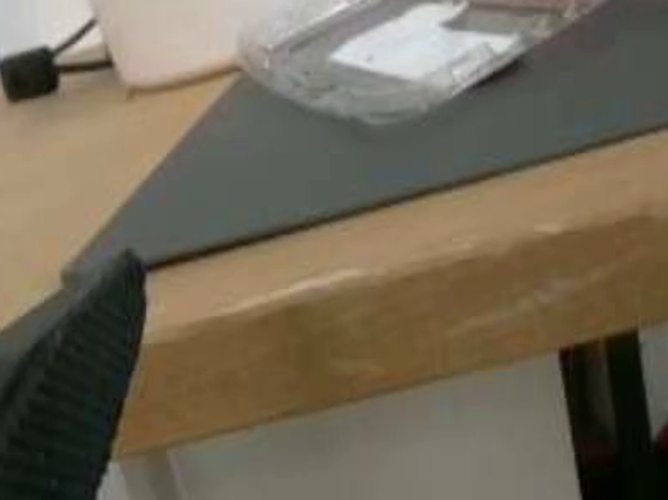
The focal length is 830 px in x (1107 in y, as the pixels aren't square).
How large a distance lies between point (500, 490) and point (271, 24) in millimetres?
640

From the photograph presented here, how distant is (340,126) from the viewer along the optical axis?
28.8 cm

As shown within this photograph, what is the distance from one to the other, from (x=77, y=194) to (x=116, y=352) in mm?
229

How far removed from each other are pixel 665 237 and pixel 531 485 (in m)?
0.83

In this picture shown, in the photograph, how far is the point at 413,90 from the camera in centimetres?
25.9

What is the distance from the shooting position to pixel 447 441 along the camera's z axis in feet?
3.13

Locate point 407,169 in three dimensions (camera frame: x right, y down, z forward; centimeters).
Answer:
(2.1, -1.6, 22.9)

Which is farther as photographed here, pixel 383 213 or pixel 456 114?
pixel 456 114

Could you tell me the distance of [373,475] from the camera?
97.3cm

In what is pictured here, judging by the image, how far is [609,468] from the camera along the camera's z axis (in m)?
1.24

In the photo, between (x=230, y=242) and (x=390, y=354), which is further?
(x=230, y=242)

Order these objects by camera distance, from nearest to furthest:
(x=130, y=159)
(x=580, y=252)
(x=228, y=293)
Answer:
(x=580, y=252) < (x=228, y=293) < (x=130, y=159)

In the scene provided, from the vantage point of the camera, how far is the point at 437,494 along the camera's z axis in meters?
0.97

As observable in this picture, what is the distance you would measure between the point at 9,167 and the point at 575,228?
1.071ft

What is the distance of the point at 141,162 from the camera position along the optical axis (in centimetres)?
34.2

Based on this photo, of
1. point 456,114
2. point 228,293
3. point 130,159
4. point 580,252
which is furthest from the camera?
point 130,159

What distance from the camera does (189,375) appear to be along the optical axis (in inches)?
7.73

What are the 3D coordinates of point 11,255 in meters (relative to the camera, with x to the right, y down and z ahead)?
(-0.107, 0.001, 0.289)

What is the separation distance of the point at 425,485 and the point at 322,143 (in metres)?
0.74

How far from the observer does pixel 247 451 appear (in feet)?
3.22

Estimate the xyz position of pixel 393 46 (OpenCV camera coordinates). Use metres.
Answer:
(0.027, -0.065, 0.353)
